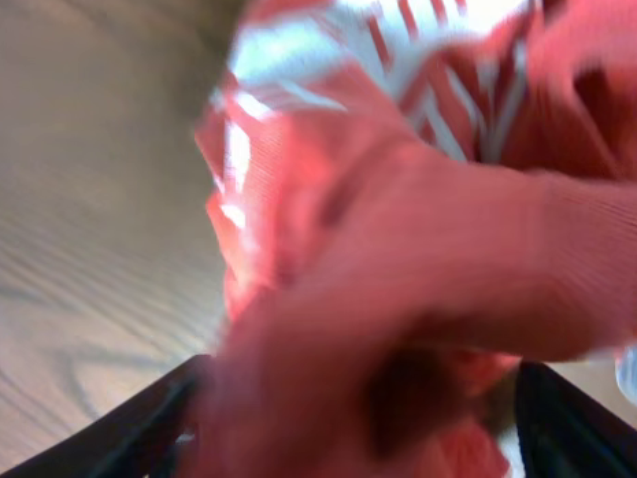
<question>Tell me if the orange cloth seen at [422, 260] is further right than the fingers. Write 1 for yes and 0 for no.</question>
<answer>1</answer>
